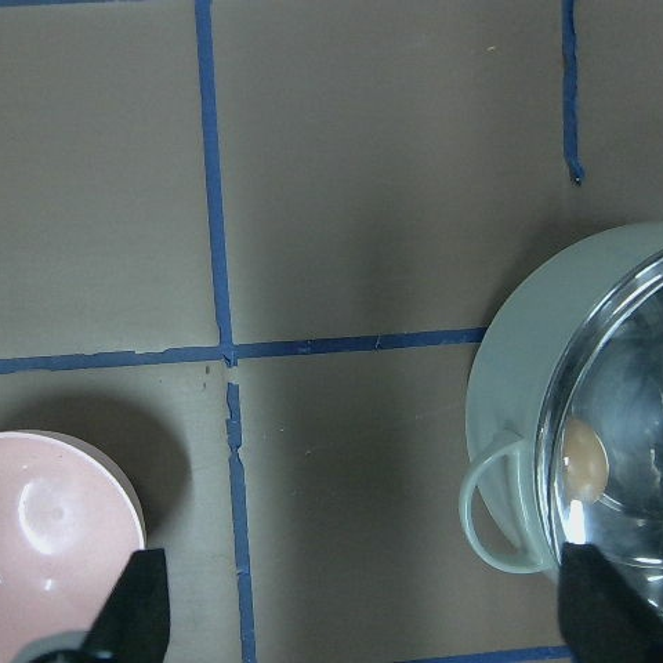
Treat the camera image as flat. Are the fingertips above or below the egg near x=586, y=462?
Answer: below
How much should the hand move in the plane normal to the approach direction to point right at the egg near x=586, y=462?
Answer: 159 mm to the right and 47 mm down
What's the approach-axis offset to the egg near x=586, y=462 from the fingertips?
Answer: 230 mm
